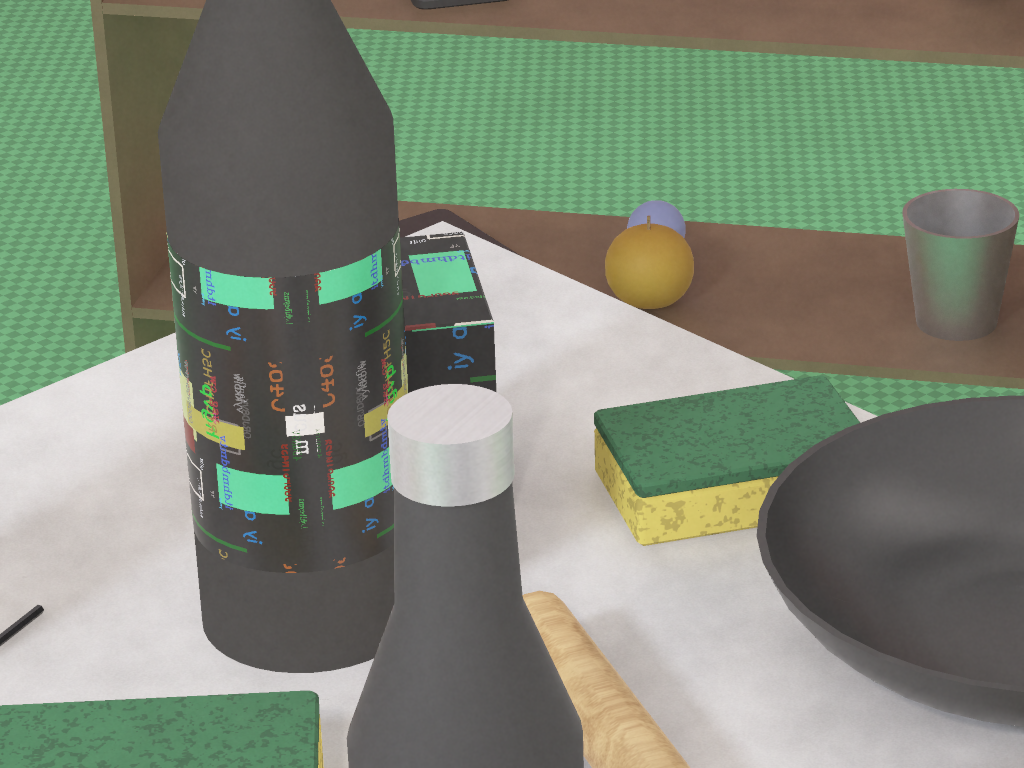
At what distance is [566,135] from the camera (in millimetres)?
3162

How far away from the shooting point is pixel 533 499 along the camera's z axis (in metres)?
1.196

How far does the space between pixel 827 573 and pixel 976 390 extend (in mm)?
1593

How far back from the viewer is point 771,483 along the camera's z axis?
1.164m

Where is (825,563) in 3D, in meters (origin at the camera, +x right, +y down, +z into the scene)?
(0.108, 0.062, 1.116)

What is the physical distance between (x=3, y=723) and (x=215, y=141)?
19.5cm

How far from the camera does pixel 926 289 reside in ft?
7.304

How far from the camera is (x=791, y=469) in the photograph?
1.123 meters

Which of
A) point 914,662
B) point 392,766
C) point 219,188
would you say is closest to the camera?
point 392,766

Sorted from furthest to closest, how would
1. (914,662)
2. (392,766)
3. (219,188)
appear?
(914,662), (219,188), (392,766)

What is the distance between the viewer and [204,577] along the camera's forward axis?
1.105 m

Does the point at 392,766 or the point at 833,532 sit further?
the point at 833,532

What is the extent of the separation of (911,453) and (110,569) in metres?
0.290

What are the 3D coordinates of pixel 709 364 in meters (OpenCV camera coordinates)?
(0.078, -0.008, 1.285)

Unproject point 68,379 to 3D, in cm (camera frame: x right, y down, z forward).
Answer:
(-17.7, -0.2, 129.1)

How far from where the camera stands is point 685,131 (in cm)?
316.2

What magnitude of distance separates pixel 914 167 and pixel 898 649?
201.7cm

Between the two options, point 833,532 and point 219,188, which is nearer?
point 219,188

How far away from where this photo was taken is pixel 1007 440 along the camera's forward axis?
116.3 centimetres

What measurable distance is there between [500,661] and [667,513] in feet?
1.220

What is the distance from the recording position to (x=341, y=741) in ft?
3.484

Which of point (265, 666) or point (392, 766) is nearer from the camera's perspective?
point (392, 766)

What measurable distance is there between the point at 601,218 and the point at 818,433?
1260 mm
